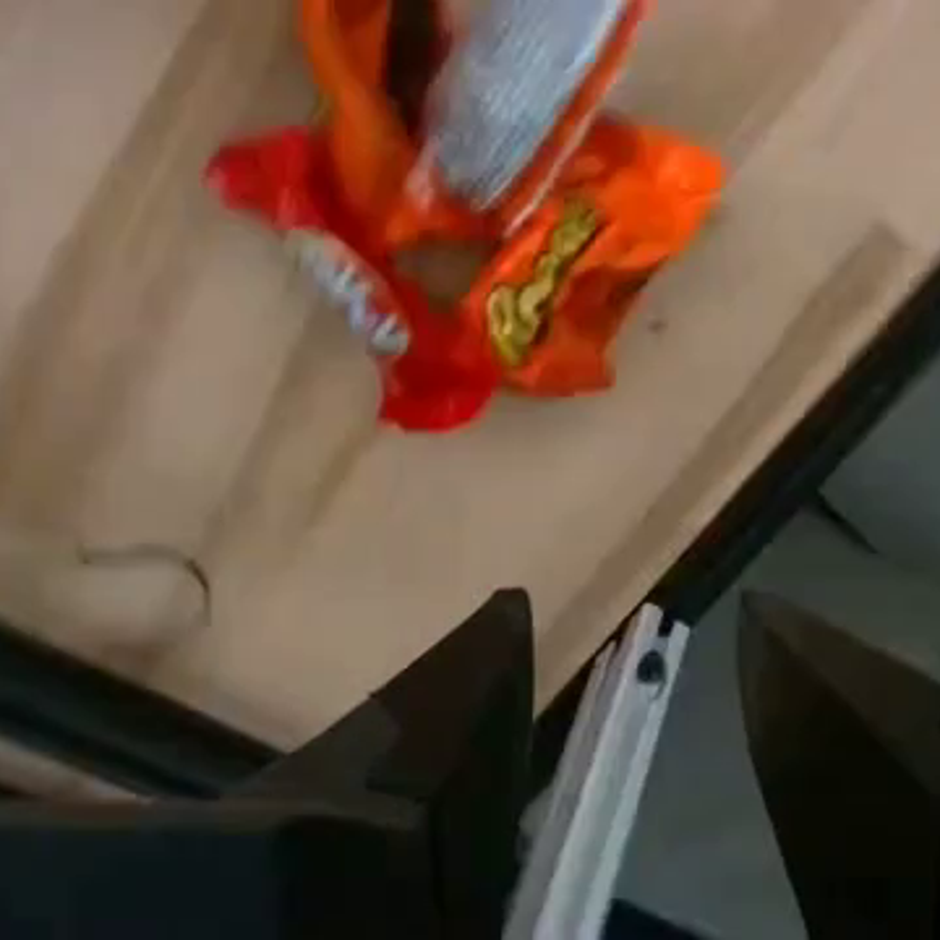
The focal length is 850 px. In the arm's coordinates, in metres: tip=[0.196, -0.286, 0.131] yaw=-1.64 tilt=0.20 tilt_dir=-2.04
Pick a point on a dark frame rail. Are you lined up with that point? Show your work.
Dark frame rail: at (852, 411)
Spot straight below the gripper: (518, 367)
Offset right in the image ≈ 0.104 m
Offset up in the image ≈ -0.026 m
Image right, in the arm's axes = (cos(yaw), sin(yaw)) = (cos(-1.64), sin(-1.64)) = (-0.069, -0.998)
Image up, in the arm's axes = (-sin(yaw), cos(yaw)) = (0.998, -0.069)
Move = offset right × image right + offset up × image up = 0.104 × (-0.069, -0.998) + (-0.026) × (0.998, -0.069) = (-0.033, -0.102) m
New position = tip + move = (0.196, -0.286) + (-0.033, -0.102) = (0.163, -0.388) m
Distance to move = √((-0.033)² + (-0.102)²) = 0.107 m
Lined up (within 0.02 m)? 0.107 ≥ 0.02, so no
